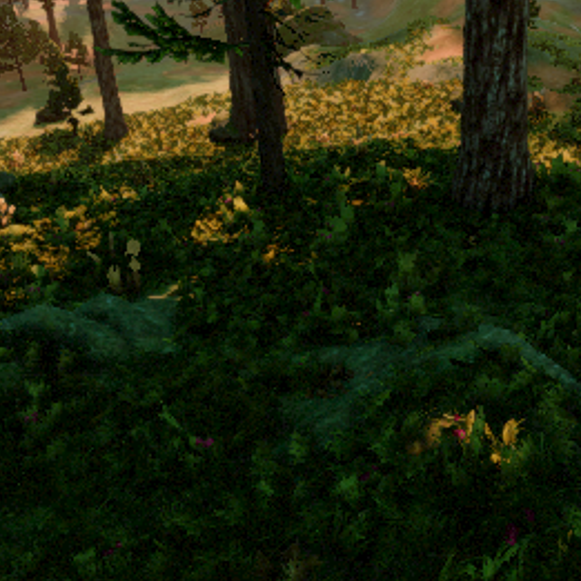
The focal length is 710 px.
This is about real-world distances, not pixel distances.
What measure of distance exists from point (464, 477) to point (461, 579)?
633 mm

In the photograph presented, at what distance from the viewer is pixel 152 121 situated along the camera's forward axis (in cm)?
3403

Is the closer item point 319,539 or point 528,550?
point 528,550

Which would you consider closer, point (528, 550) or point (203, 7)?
point (528, 550)

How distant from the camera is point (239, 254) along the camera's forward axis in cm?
1067

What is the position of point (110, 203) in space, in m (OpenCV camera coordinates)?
(-3.35, -1.77, 14.13)

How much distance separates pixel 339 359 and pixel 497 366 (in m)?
2.02

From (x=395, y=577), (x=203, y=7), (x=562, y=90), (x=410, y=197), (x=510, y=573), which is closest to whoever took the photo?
(x=510, y=573)

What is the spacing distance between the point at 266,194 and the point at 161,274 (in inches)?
151

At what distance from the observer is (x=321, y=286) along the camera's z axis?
28.7ft

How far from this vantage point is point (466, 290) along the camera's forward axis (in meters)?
8.35

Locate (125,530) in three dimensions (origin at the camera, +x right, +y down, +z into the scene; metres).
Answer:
(-0.97, 1.42, 5.05)

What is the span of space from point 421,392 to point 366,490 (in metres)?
0.94

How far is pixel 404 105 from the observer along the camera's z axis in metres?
25.5

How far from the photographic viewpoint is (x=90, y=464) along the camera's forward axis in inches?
229

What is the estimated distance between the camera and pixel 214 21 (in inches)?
2466

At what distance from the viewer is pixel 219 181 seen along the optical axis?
15507 millimetres

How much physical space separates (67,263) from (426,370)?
7030 mm

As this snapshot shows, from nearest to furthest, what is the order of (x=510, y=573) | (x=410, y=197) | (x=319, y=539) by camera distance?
(x=510, y=573) < (x=319, y=539) < (x=410, y=197)

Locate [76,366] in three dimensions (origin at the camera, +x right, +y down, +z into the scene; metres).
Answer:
(-1.85, 0.58, 7.01)

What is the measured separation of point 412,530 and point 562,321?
3714 mm

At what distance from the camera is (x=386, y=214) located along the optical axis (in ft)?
36.8

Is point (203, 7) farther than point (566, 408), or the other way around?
point (203, 7)
